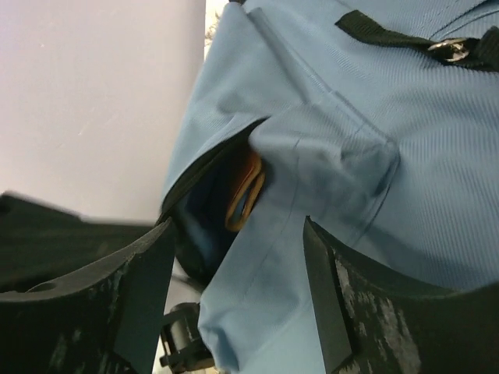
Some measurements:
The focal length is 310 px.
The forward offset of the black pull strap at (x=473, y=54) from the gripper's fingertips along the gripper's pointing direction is 2.1cm.
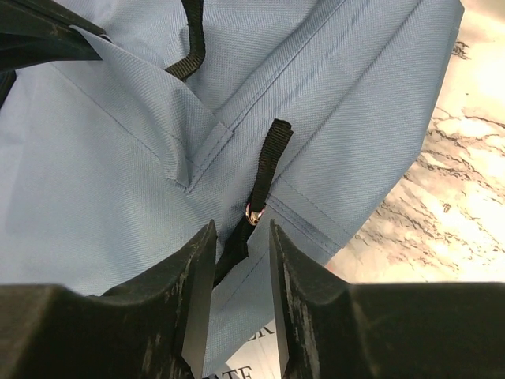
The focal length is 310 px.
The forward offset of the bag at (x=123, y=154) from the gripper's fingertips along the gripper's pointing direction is 6.4cm.
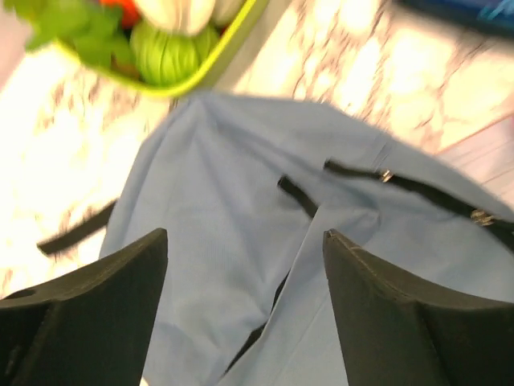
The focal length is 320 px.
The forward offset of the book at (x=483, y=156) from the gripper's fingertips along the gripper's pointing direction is 14.8cm.
